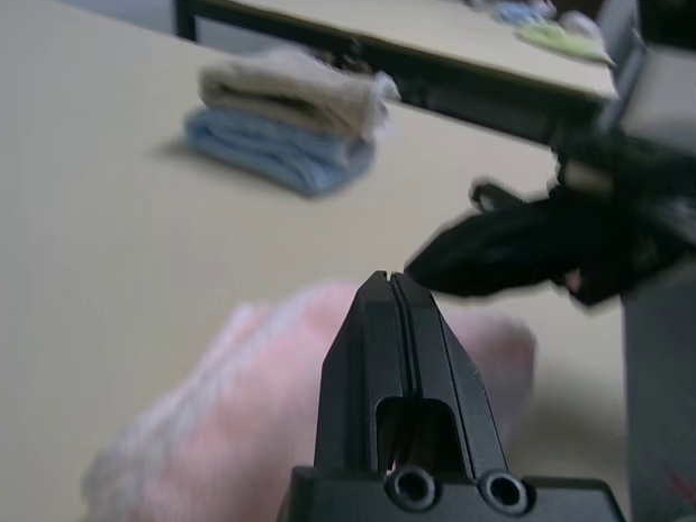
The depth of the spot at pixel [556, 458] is 21cm.
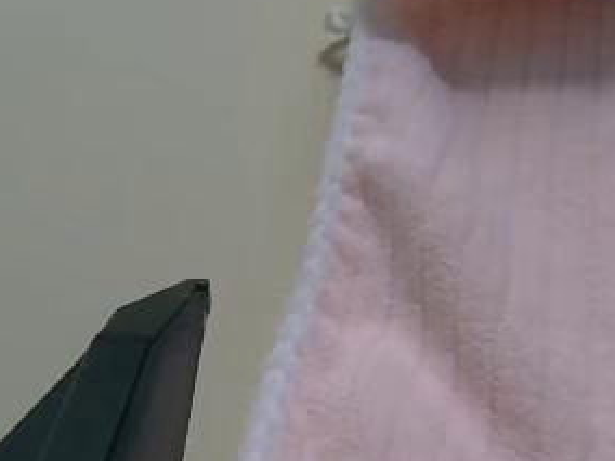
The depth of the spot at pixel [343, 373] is 22cm.
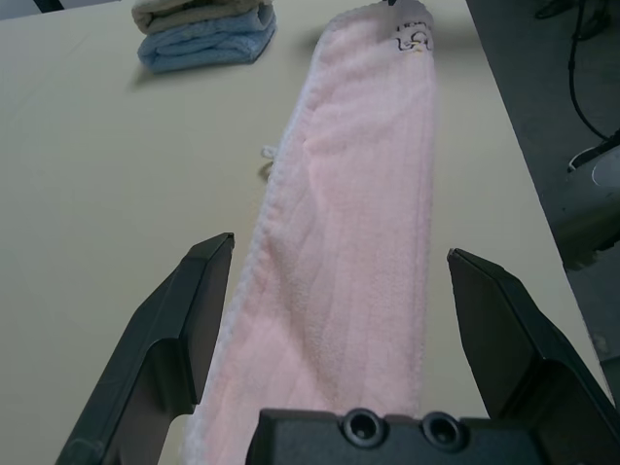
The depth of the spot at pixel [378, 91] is 32cm.
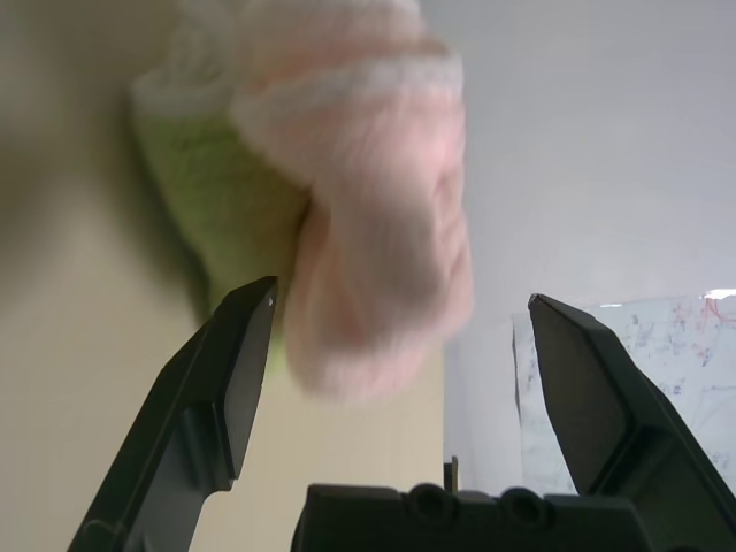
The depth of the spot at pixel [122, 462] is 6cm.
